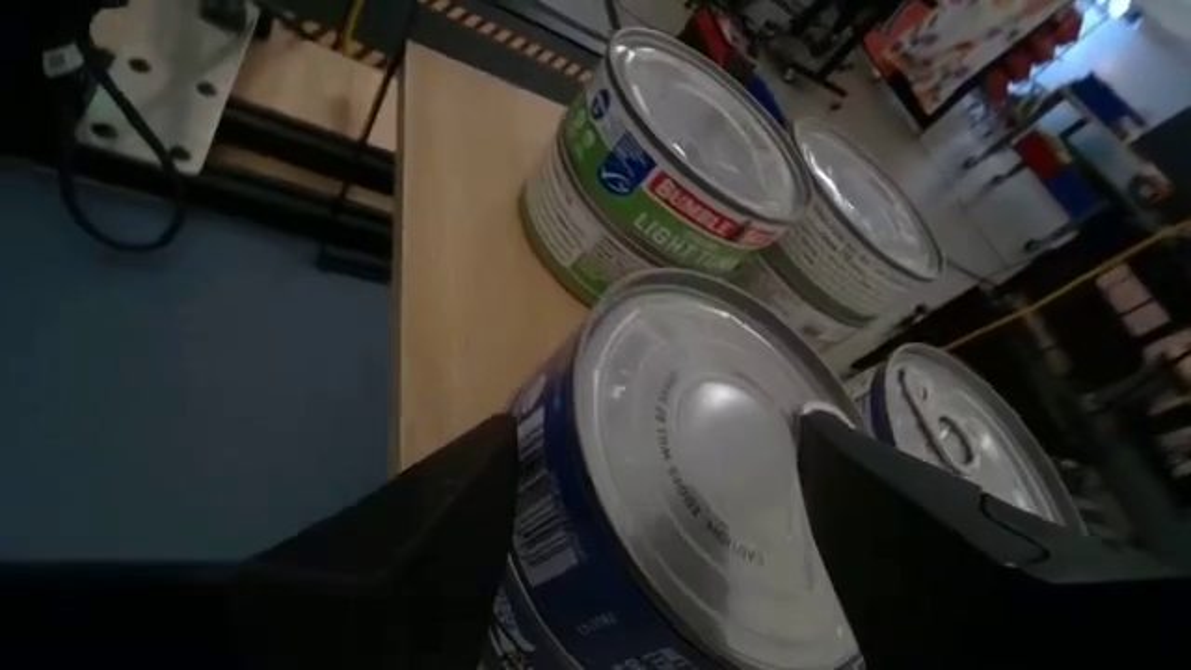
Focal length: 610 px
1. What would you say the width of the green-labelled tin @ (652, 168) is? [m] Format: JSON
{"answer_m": 0.077}
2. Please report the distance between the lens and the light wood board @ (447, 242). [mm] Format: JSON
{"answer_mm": 193}
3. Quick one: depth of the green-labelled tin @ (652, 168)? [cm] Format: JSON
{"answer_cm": 17.4}
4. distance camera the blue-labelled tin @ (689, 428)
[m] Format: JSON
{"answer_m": 0.109}
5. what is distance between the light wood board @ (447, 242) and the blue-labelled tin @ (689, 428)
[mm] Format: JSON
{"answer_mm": 116}
